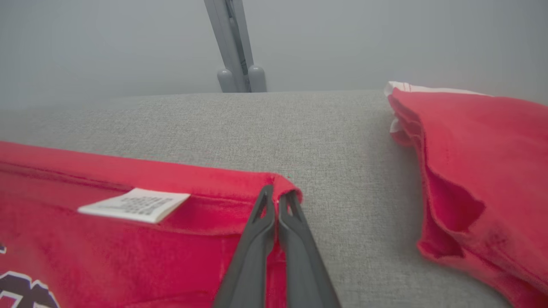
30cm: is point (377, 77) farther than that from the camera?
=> Yes.
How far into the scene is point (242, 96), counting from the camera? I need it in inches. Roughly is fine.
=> 10in from the camera.
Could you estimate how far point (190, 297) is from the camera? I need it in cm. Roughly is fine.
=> The depth is 12cm.
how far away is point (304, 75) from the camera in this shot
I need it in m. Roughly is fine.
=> The depth is 0.48m.
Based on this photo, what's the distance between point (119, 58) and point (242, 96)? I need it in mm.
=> Close to 443mm.
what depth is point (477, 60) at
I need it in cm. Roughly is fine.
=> Point (477, 60) sits about 40cm away.
